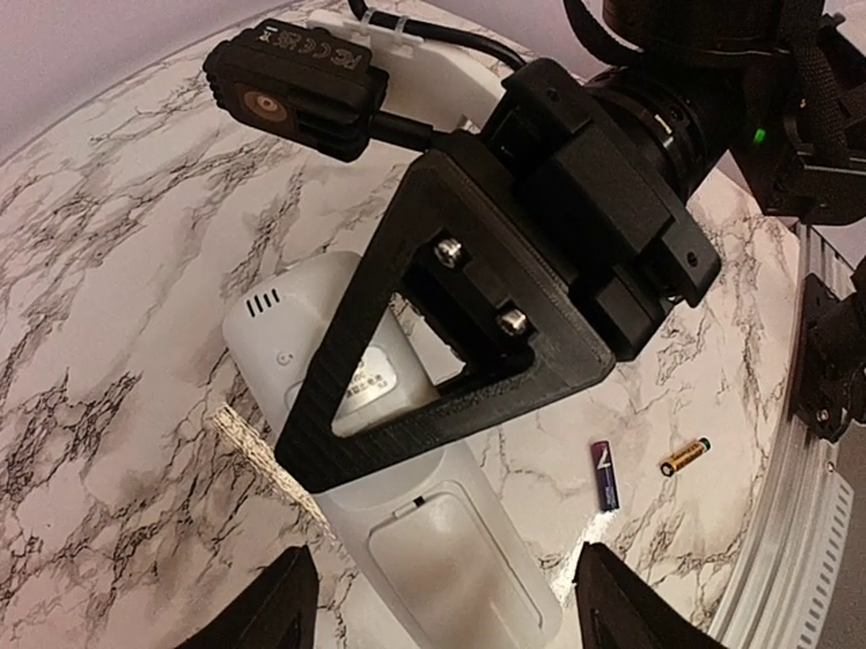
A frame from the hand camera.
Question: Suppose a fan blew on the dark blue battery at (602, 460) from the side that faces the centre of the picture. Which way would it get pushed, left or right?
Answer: right

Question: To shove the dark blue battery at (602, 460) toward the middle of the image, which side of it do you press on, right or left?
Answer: right

